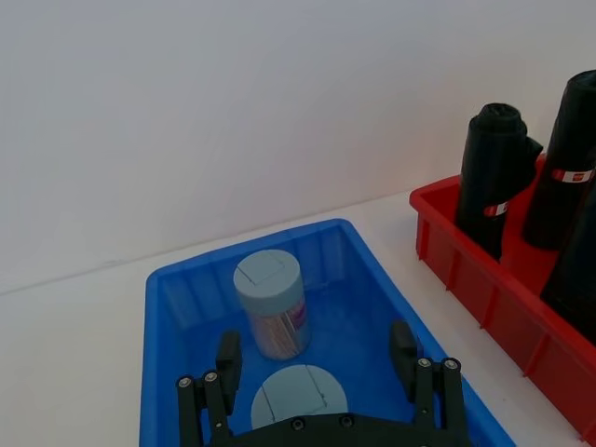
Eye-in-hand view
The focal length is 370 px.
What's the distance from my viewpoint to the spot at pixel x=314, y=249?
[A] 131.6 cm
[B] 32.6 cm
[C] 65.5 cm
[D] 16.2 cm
[B]
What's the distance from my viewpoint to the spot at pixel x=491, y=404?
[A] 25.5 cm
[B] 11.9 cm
[A]
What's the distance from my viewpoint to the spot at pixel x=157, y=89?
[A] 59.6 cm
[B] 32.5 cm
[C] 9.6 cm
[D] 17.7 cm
[B]
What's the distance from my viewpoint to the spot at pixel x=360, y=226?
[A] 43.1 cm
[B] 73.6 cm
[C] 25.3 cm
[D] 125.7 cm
[A]
